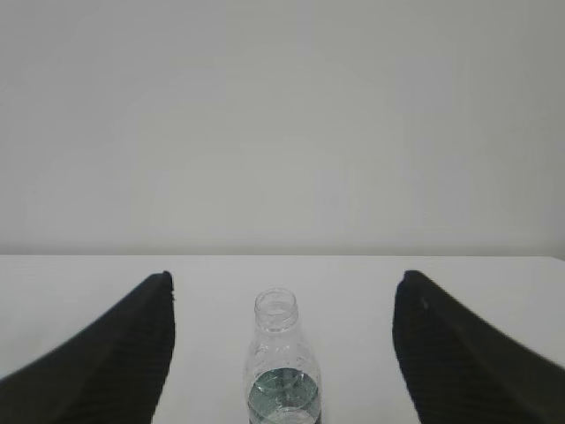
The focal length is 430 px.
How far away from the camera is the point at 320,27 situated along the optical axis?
1.660 ft

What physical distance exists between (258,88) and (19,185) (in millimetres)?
378

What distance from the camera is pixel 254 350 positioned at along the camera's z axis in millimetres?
315

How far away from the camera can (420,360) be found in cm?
10.3

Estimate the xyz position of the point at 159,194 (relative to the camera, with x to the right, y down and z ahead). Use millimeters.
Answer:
(-179, -2, 621)

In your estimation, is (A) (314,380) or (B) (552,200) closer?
(A) (314,380)

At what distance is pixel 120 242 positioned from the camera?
26.17 inches

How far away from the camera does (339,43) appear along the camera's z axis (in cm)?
51.2

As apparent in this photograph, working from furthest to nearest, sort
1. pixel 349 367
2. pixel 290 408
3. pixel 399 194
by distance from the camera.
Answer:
1. pixel 399 194
2. pixel 349 367
3. pixel 290 408

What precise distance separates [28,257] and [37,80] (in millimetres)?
286

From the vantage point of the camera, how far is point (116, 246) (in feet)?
2.19

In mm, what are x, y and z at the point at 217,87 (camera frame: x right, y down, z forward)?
(-84, -136, 545)

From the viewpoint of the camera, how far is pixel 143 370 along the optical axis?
9.7cm

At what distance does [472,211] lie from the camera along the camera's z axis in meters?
0.60

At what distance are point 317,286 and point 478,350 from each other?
1.575ft

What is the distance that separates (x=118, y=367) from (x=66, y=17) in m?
0.54

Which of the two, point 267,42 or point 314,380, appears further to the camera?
point 267,42

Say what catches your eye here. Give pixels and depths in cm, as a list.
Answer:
- bottle (281, 367): 30.3 cm
